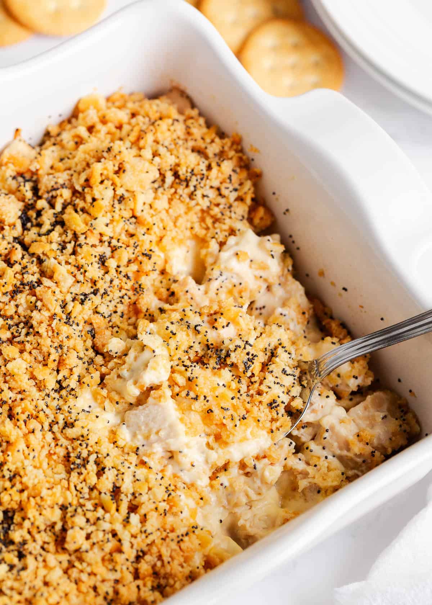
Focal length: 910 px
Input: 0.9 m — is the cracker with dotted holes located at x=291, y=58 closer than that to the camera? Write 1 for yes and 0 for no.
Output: 1
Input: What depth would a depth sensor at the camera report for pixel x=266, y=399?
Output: 0.326 m.
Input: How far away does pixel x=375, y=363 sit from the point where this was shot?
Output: 0.350 m.
